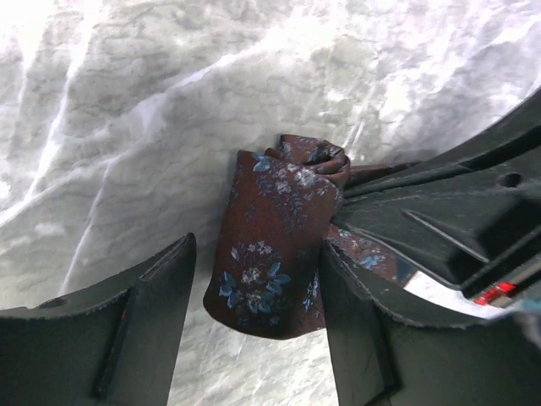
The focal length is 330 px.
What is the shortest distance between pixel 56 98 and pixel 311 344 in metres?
0.208

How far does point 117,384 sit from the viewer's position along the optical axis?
0.075 metres

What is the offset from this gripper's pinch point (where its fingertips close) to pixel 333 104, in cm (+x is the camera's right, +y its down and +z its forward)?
(3.9, -6.9, 2.0)

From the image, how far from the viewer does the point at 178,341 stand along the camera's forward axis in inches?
4.92

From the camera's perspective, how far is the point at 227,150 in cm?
14.7

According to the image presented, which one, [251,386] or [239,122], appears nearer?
[239,122]

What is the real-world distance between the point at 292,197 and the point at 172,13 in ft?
0.260

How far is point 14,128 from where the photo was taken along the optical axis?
0.345ft

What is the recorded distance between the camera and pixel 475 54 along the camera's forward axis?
0.709 feet

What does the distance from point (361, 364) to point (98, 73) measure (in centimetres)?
12.1

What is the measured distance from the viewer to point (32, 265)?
0.399 feet

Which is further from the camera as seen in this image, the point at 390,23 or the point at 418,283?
the point at 418,283

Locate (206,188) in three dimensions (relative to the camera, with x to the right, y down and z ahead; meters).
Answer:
(-0.028, -0.008, 0.148)

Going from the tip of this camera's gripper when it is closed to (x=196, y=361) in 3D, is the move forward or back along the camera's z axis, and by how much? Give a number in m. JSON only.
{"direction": "forward", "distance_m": 0.032}

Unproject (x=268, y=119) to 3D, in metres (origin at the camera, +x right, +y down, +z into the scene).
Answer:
(0.000, -0.039, 0.152)

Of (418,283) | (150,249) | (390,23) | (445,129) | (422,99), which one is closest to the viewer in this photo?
(150,249)

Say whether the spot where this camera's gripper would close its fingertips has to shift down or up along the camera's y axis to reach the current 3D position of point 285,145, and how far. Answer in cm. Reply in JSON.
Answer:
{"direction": "up", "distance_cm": 4.5}

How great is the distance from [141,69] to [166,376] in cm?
10.7

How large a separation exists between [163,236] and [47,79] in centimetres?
7.2

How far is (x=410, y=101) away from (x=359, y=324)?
6.36 inches

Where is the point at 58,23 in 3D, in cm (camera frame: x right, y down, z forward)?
(-6.6, -5.7, 10.2)

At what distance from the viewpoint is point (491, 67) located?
0.757 feet

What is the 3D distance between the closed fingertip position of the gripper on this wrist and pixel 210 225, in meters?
0.024

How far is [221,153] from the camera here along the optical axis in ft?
0.479

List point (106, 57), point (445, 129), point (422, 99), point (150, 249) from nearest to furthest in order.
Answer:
point (106, 57) < point (150, 249) < point (422, 99) < point (445, 129)

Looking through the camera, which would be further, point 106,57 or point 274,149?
point 274,149

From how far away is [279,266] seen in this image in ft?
0.412
